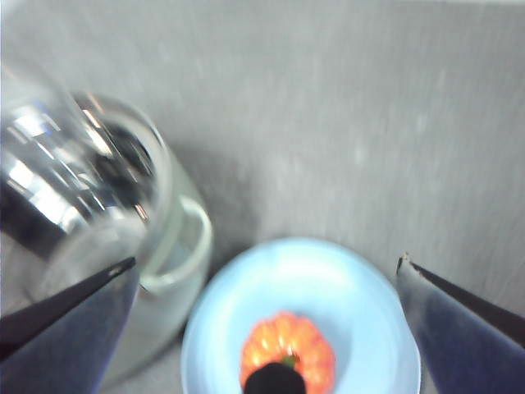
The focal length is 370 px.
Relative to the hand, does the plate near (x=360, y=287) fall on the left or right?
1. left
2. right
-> 2.
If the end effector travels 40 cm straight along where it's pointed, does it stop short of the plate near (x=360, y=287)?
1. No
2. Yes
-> 1.
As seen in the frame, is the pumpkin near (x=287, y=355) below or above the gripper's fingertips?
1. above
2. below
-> 2.
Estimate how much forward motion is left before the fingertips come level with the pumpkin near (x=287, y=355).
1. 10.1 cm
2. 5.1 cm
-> 1.
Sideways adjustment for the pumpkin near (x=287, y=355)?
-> 1.4 cm to the right
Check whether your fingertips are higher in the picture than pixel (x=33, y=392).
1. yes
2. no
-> 1.
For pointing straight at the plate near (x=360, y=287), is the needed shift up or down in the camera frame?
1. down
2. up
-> 1.
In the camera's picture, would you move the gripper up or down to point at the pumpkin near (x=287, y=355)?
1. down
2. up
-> 1.
